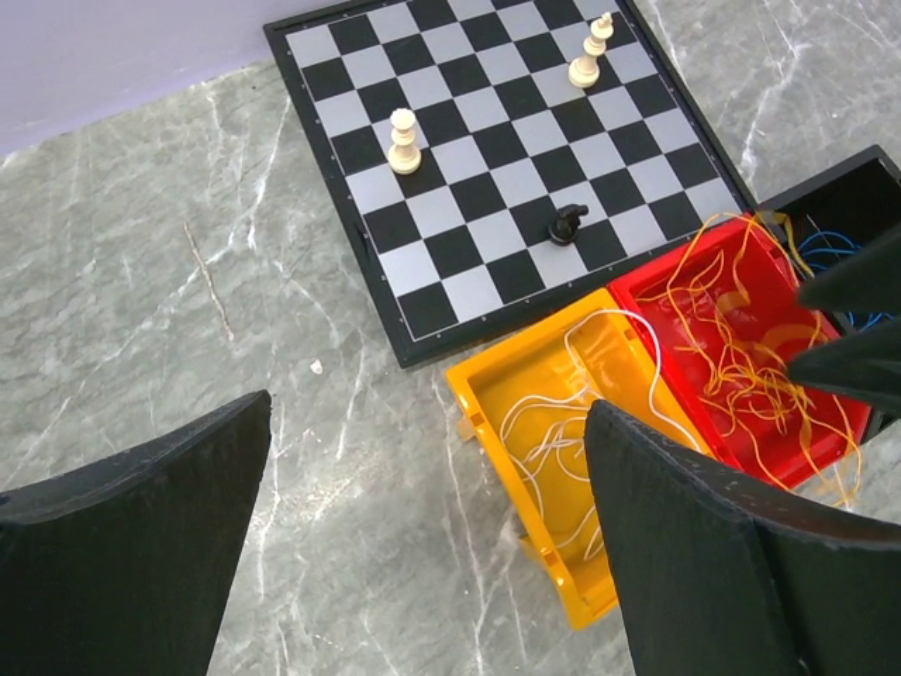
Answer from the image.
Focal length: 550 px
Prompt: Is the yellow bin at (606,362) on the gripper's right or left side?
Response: right

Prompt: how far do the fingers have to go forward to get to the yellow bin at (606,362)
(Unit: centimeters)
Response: ~15 centimeters

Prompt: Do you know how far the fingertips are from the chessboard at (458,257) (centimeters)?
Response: ~28 centimeters

